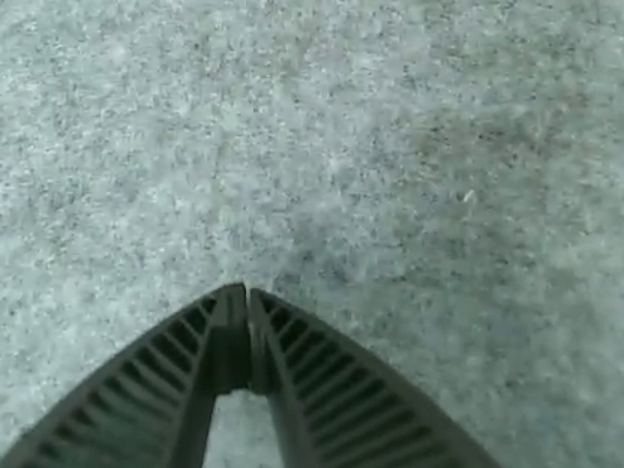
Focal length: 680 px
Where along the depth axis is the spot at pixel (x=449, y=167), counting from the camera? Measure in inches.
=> Estimated at 6.5 in.
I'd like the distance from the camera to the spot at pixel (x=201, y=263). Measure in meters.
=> 0.161 m from the camera.
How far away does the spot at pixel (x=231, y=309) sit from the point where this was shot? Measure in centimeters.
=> It's roughly 12.7 cm from the lens.
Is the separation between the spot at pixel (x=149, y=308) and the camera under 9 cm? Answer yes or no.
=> No
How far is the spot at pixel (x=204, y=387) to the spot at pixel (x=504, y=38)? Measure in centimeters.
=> Roughly 11.7 cm.
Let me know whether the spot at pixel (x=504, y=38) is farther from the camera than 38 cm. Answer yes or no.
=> No
